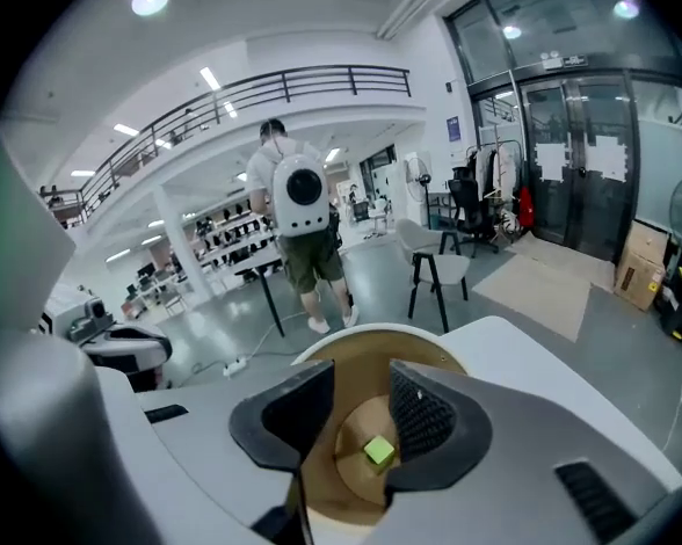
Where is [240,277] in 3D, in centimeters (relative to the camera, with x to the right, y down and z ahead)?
(-236.5, 11.2, 389.9)

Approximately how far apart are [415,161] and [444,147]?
0.692m

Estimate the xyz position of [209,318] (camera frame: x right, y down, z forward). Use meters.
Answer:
(-2.152, 0.720, 2.494)

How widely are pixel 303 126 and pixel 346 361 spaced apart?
3538 mm

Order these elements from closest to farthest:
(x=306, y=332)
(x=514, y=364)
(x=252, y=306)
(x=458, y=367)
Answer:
(x=458, y=367) → (x=514, y=364) → (x=306, y=332) → (x=252, y=306)

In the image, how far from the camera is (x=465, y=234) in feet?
8.264

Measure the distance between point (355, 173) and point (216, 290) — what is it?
4.763m

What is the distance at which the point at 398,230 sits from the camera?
1.218 meters

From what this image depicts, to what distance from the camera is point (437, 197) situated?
3347mm

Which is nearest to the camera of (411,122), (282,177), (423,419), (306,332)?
(423,419)

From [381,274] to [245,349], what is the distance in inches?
72.15

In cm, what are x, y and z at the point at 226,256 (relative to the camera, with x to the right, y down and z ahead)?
(-268.3, -37.3, 379.9)

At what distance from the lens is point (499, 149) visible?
155.1 cm

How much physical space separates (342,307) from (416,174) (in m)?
3.511

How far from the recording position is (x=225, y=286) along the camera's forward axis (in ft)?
11.838

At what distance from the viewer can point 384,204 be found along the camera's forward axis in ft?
16.327

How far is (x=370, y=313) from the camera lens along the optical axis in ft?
5.350

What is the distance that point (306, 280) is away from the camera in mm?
1306

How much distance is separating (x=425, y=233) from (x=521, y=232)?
7.780 feet

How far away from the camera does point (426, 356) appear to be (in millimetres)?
153

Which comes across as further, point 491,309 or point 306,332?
point 306,332

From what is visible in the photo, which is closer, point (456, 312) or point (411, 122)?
point (456, 312)

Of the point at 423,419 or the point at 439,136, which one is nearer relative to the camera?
the point at 423,419
